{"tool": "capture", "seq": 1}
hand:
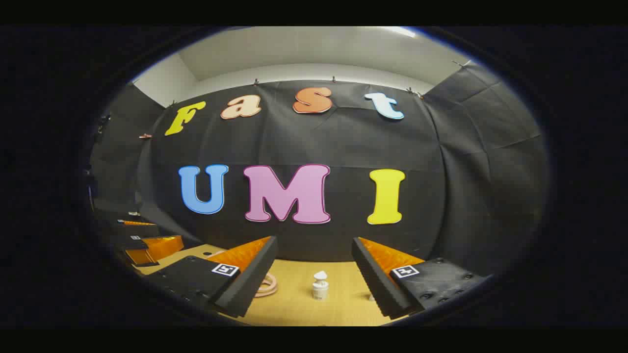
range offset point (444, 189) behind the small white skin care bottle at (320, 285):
0.317 m
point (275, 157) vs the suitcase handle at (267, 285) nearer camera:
the suitcase handle at (267, 285)
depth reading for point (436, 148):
0.693 m
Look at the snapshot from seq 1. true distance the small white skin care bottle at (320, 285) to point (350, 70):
1.680 m
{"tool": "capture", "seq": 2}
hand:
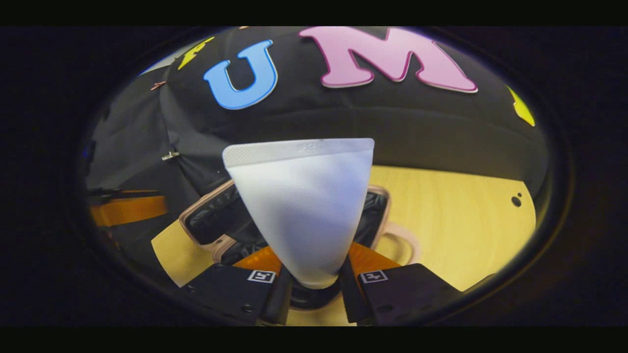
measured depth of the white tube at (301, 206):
0.056 m
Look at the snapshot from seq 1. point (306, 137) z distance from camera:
0.700 m
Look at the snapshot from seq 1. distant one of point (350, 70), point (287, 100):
point (350, 70)
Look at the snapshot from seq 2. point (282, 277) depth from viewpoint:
0.077 m
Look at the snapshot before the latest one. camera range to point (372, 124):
0.716 m
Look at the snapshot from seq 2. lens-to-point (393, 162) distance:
0.413 m
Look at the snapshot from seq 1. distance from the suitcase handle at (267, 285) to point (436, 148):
1.131 m
